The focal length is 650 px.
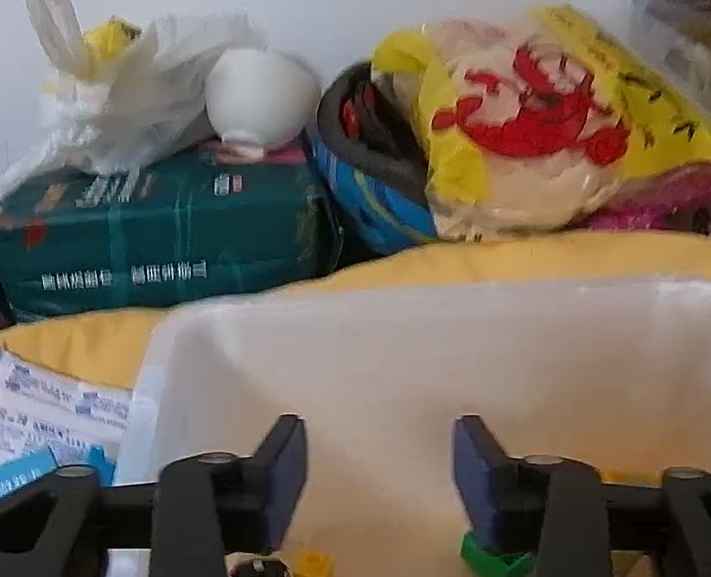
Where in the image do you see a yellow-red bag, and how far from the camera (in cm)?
(552, 120), 40.5 cm

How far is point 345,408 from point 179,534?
0.677ft

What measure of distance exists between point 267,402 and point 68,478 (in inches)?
7.33

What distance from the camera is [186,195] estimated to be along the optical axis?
469 millimetres

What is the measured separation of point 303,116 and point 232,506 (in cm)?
46.5

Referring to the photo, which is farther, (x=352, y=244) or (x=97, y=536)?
(x=352, y=244)

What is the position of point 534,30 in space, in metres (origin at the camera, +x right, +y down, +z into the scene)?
(0.139, -0.202, 0.462)

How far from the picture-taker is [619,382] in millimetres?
294

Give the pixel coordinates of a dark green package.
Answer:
(162, 231)

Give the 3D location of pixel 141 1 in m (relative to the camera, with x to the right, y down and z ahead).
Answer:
(-0.202, -0.268, 0.537)

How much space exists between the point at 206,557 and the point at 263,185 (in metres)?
0.43

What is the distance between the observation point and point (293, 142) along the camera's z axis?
1.779ft

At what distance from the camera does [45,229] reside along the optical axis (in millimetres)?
440

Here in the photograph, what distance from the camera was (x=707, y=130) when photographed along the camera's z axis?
42.0 centimetres

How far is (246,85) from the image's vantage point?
49.2cm

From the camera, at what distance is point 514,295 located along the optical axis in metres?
0.27

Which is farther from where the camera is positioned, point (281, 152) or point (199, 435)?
point (281, 152)

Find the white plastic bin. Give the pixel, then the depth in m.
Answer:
[466, 311], 0.266 m

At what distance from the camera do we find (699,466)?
0.29 meters

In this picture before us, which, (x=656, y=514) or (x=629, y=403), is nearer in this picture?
(x=656, y=514)
